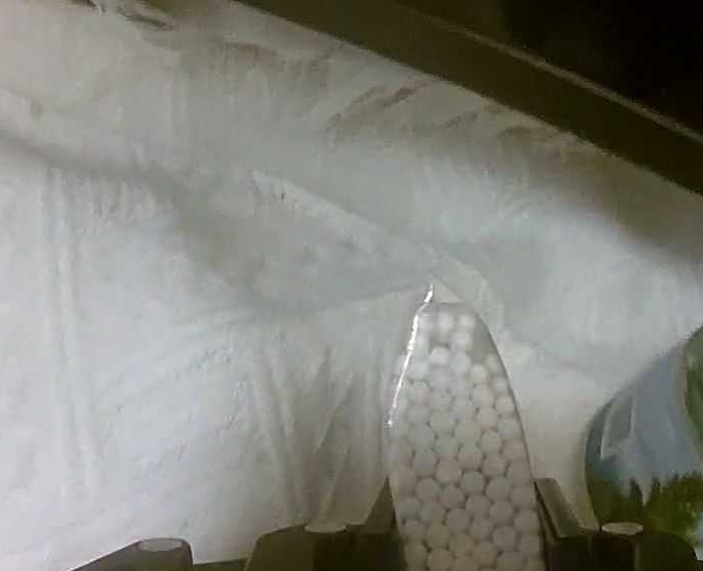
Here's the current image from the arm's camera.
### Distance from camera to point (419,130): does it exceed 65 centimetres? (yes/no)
no

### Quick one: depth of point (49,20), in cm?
25.5

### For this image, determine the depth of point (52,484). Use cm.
15.7

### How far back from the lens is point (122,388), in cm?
17.1

